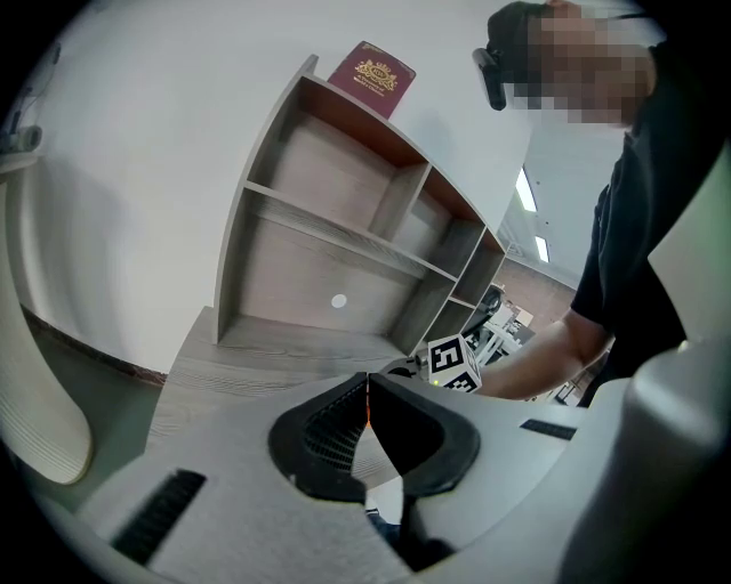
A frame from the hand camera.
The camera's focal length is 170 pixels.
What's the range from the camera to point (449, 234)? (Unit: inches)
Close to 23.5 in.
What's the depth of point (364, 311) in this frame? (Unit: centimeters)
About 61.2 cm.
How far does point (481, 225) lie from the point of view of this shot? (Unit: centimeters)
I'd estimate 49.4 cm.
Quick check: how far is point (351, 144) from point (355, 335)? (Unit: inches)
Roughly 23.2 in.
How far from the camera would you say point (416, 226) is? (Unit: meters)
Close to 0.539 m.
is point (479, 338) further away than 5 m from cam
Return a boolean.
false
